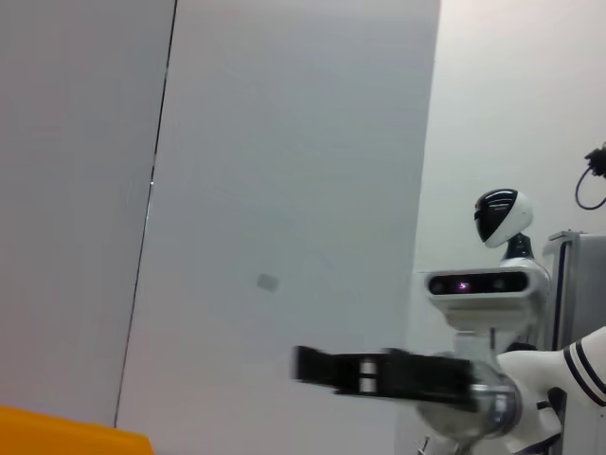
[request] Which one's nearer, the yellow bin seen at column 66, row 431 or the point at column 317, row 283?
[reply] The nearer one is the yellow bin seen at column 66, row 431.
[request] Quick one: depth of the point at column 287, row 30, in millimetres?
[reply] Roughly 858 millimetres from the viewpoint.
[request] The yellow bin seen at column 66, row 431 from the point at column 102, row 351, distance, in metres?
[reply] Close to 0.296 metres.
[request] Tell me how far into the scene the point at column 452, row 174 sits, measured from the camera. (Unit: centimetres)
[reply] Around 271.2 centimetres.
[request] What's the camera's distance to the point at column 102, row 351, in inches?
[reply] Depth: 31.5 inches.
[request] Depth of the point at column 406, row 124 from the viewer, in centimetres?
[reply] 81.5 centimetres, roughly.
